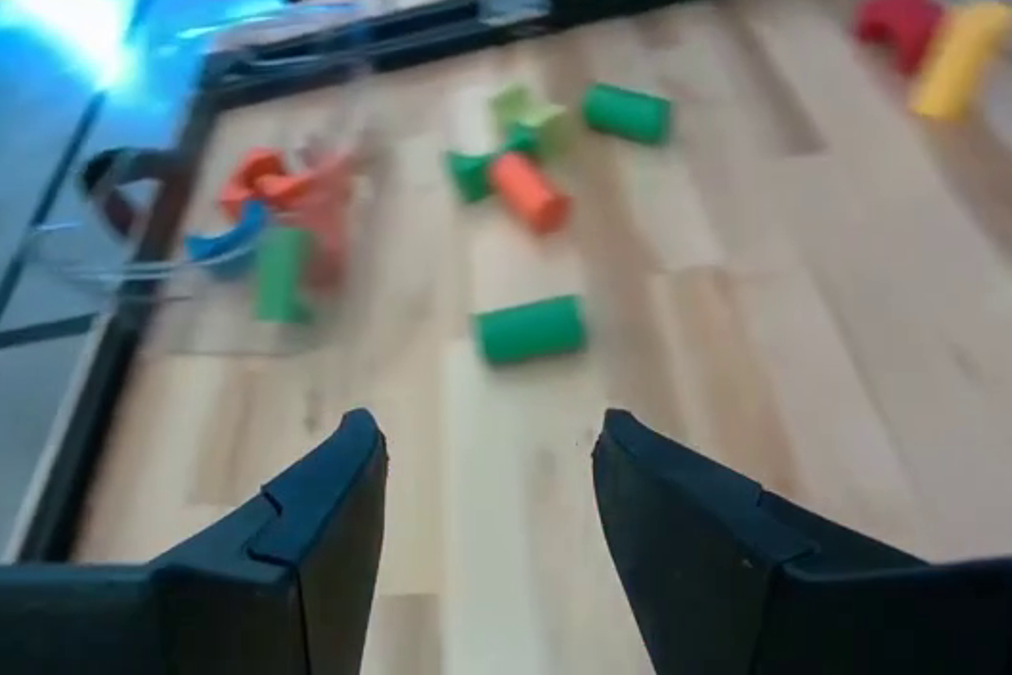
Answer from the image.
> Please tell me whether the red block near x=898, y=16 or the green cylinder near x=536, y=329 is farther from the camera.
the red block
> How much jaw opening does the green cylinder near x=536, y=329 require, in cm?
3.0 cm
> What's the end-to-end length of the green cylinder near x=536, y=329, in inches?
2.3 in
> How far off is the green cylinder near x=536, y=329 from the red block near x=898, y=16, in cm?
34.1 cm
